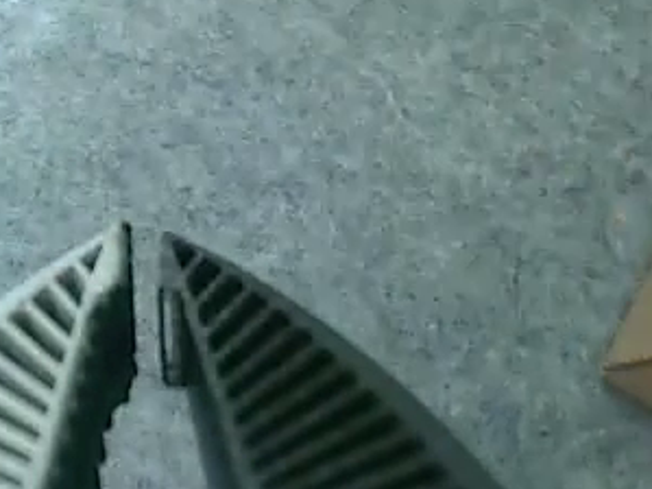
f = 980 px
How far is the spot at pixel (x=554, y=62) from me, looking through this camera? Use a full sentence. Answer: From the look of it, the spot at pixel (x=554, y=62) is 31 cm from the camera.
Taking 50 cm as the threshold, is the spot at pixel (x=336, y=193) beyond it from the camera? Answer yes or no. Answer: No.
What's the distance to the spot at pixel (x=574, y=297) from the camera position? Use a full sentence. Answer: The estimated depth of the spot at pixel (x=574, y=297) from the camera is 29 cm.
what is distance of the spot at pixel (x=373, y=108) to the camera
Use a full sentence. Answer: The depth of the spot at pixel (x=373, y=108) is 29 cm.
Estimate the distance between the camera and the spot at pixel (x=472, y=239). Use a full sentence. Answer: Looking through the camera, the spot at pixel (x=472, y=239) is about 29 cm away.
